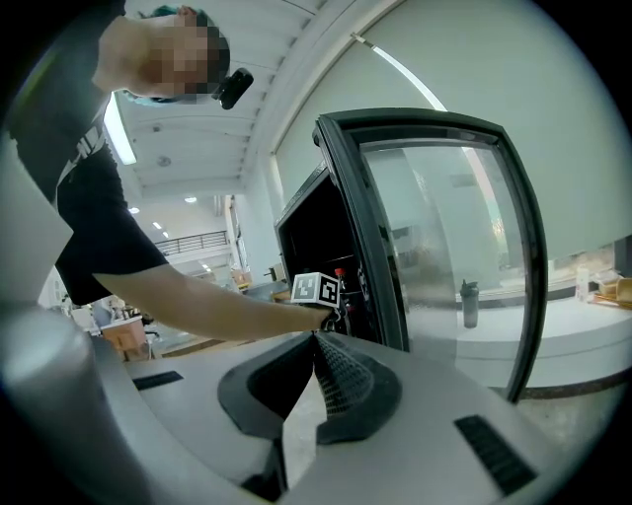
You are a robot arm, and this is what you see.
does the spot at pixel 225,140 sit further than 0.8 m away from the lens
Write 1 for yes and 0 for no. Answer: 1
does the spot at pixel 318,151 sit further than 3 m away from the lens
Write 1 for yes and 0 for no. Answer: 0
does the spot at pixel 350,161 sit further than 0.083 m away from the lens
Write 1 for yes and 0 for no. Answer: 1
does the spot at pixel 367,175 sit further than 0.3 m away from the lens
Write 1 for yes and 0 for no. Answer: 0
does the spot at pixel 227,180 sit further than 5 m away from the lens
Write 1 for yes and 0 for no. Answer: 0
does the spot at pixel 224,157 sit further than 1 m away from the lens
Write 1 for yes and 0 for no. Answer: 1
